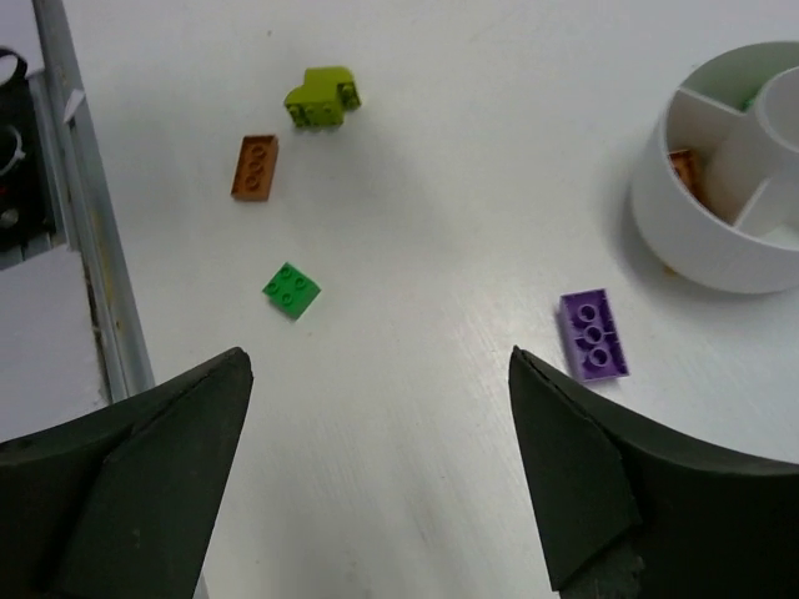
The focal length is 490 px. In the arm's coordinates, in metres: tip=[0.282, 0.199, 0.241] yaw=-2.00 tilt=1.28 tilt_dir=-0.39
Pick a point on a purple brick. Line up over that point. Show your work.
Purple brick: at (594, 355)
Going straight down, the gripper lands at: (431, 446)
Error right in the image ≈ 0.117 m
Error up in the image ≈ 0.059 m
Image right, in the arm's axes = (cos(yaw), sin(yaw)) = (cos(-2.00), sin(-2.00)) = (-0.416, -0.909)
Image up, in the arm's axes = (-sin(yaw), cos(yaw)) = (0.909, -0.416)
Move = error right · image right + error up · image up = 0.117 · (-0.416, -0.909) + 0.059 · (0.909, -0.416) = (0.005, -0.131) m
New position = tip + move = (0.282, 0.199) + (0.005, -0.131) = (0.287, 0.068) m
Distance to move = √(0.005² + (-0.131)²) = 0.131 m
Lined up already (within 0.02 m)? 0.131 ≥ 0.02, so no
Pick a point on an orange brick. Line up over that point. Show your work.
Orange brick: at (259, 149)
Going straight down, the gripper lands at: (431, 446)
Error right in the image ≈ -0.154 m
Error up in the image ≈ 0.265 m
Image right, in the arm's axes = (cos(yaw), sin(yaw)) = (cos(-2.00), sin(-2.00)) = (-0.416, -0.909)
Image up, in the arm's axes = (-sin(yaw), cos(yaw)) = (0.909, -0.416)
Move = error right · image right + error up · image up = -0.154 · (-0.416, -0.909) + 0.265 · (0.909, -0.416) = (0.305, 0.030) m
New position = tip + move = (0.282, 0.199) + (0.305, 0.030) = (0.587, 0.229) m
Distance to move = √(0.305² + 0.030²) = 0.306 m
Lined up already (within 0.02 m)? 0.306 ≥ 0.02, so no
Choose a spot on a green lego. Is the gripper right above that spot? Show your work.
Green lego: at (290, 290)
Going straight down, the gripper lands at: (431, 446)
Error right in the image ≈ -0.109 m
Error up in the image ≈ 0.118 m
Image right, in the arm's axes = (cos(yaw), sin(yaw)) = (cos(-2.00), sin(-2.00)) = (-0.416, -0.909)
Image up, in the arm's axes = (-sin(yaw), cos(yaw)) = (0.909, -0.416)
Move = error right · image right + error up · image up = -0.109 · (-0.416, -0.909) + 0.118 · (0.909, -0.416) = (0.153, 0.050) m
New position = tip + move = (0.282, 0.199) + (0.153, 0.050) = (0.435, 0.249) m
Distance to move = √(0.153² + 0.050²) = 0.161 m
Lined up (within 0.02 m)? 0.161 ≥ 0.02, so no
